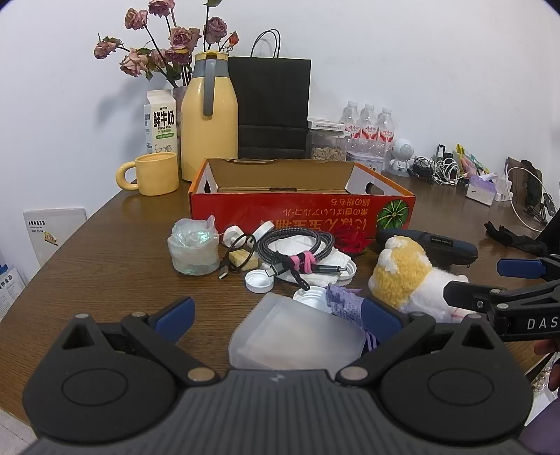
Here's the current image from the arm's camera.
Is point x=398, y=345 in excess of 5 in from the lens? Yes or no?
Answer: no
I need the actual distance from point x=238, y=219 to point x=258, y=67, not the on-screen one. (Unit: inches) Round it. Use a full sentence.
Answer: The segment joining point x=238, y=219 and point x=258, y=67 has a length of 20 in.
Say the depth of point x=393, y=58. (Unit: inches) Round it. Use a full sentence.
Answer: Point x=393, y=58 sits 27 in from the camera.
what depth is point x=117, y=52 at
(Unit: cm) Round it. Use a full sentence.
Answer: Seen from the camera, point x=117, y=52 lies at a depth of 59 cm.
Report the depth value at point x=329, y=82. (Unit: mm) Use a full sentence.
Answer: The range from the camera to point x=329, y=82 is 730 mm.
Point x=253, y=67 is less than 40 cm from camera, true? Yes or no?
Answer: no
